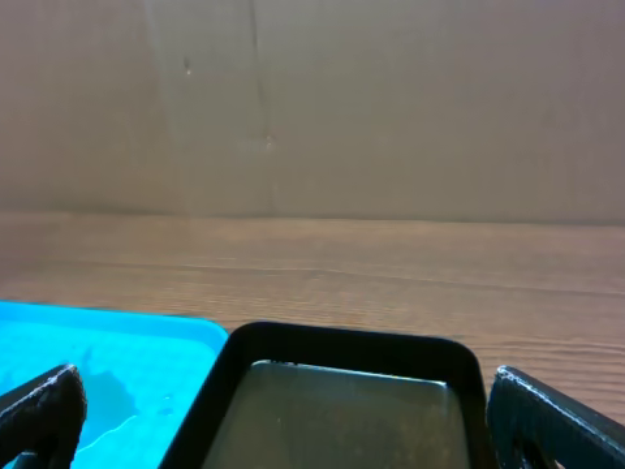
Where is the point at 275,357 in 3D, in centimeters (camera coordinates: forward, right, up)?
(35.2, -3.1, -10.3)

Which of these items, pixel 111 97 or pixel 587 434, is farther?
pixel 111 97

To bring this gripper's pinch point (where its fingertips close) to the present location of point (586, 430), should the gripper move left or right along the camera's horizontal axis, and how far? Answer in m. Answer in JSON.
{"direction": "right", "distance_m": 0.049}

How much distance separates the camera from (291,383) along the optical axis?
335 mm

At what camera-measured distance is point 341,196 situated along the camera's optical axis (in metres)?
0.62

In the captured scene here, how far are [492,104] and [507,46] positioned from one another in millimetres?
67

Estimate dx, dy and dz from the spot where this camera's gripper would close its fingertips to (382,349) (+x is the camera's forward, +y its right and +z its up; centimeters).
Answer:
(23.7, 6.0, -5.5)

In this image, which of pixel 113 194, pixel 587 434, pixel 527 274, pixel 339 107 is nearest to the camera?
pixel 587 434

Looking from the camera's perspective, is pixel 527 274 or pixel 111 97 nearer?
pixel 527 274

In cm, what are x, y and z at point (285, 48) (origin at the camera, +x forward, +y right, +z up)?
(53.9, -3.5, 23.8)

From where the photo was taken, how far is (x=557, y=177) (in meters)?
0.57

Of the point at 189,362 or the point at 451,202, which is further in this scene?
the point at 451,202

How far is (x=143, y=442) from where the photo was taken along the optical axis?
29.0cm

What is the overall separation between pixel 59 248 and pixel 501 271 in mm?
590

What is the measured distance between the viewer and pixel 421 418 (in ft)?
0.99

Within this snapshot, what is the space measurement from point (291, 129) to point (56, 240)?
15.38 inches

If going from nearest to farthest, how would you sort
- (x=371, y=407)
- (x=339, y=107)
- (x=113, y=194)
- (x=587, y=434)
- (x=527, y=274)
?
1. (x=587, y=434)
2. (x=371, y=407)
3. (x=527, y=274)
4. (x=339, y=107)
5. (x=113, y=194)

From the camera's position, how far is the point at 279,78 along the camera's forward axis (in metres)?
0.56

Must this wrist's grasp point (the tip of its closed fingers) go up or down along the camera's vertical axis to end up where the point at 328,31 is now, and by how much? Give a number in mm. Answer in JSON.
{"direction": "up", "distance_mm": 286}

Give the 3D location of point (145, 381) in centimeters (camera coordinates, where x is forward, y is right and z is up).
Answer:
(34.3, -14.0, -12.2)

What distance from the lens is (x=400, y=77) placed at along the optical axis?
537mm

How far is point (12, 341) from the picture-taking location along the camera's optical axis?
1.292ft

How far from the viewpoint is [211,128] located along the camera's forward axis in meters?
0.60

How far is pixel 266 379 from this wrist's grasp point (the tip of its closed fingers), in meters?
0.26

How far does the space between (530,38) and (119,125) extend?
0.57m

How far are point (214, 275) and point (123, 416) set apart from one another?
21.3 centimetres

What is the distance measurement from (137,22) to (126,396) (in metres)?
0.48
